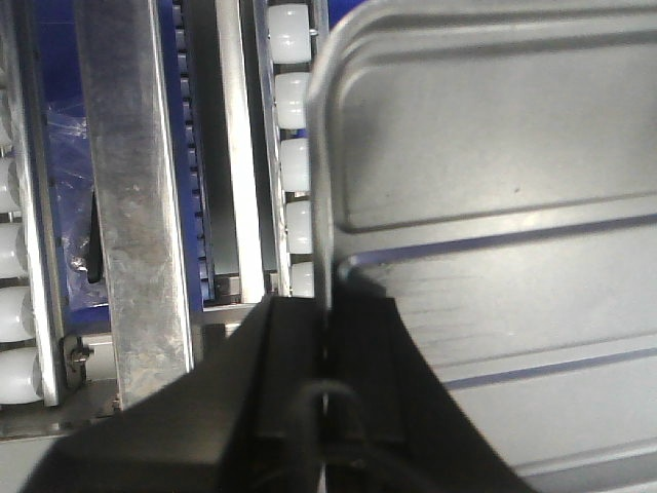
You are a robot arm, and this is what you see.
(1) Would you say the spot at pixel (46, 315) or the spot at pixel (490, 227) is farther from the camera?
Solution: spot at pixel (46, 315)
(2) Would you say the spot at pixel (394, 151) or the spot at pixel (643, 238) is farther from the camera?
Solution: spot at pixel (643, 238)
(3) Would you say the spot at pixel (419, 273) or the spot at pixel (124, 40) is farther from the camera?
Solution: spot at pixel (124, 40)
(4) distance from camera to the spot at pixel (500, 172), in cm? Number only.
Solution: 12.6
